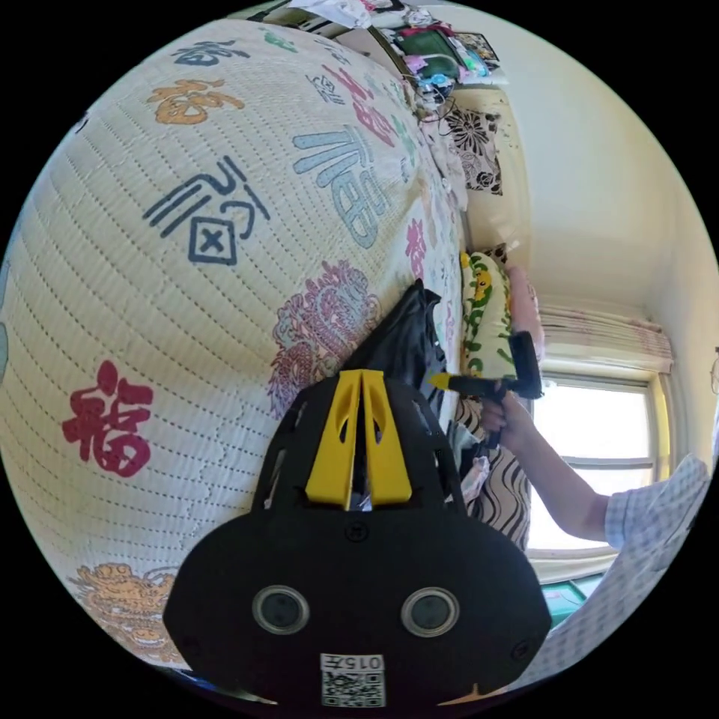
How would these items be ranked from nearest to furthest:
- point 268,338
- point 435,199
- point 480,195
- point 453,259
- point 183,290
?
point 183,290, point 268,338, point 435,199, point 453,259, point 480,195

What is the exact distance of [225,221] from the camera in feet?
0.28

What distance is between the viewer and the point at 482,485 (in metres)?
0.95

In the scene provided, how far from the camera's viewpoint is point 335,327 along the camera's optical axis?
0.586ft

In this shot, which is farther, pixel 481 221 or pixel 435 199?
pixel 481 221

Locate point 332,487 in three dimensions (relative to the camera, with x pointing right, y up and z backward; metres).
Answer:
(-0.010, -0.040, -0.063)

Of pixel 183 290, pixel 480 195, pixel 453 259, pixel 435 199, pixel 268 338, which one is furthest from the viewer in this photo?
pixel 480 195

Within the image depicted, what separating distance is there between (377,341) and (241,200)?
0.582 ft

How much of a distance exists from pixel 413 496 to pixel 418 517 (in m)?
0.01

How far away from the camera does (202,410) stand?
0.09 metres

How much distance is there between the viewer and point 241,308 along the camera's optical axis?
0.11 meters

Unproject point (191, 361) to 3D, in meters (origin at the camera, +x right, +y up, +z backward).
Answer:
(-0.085, 0.003, -0.084)

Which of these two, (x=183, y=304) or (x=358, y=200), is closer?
(x=183, y=304)

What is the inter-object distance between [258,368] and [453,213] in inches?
49.21

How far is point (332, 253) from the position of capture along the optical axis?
16.9 centimetres

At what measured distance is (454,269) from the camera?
785mm

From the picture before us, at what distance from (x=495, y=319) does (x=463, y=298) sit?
0.22 m

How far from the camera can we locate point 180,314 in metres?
0.08

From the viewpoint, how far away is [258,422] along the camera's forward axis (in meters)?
0.12

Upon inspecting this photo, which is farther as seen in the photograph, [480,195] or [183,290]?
[480,195]

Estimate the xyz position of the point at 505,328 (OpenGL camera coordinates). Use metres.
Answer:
(0.807, 0.220, -1.020)

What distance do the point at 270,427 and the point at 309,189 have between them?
0.19m

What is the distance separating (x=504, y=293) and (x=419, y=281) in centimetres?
110.6
